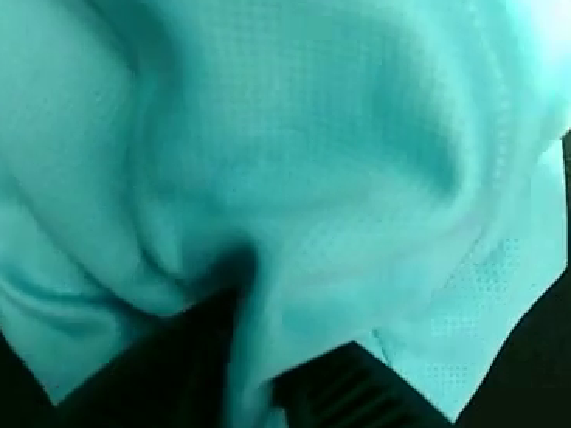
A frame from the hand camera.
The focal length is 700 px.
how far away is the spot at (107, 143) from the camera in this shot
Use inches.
4.9
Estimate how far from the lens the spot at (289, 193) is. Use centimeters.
11.8
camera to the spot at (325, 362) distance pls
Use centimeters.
11.5
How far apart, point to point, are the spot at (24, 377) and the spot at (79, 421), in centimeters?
11.4
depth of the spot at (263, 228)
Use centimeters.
11.8
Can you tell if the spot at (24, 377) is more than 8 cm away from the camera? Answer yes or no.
Yes.
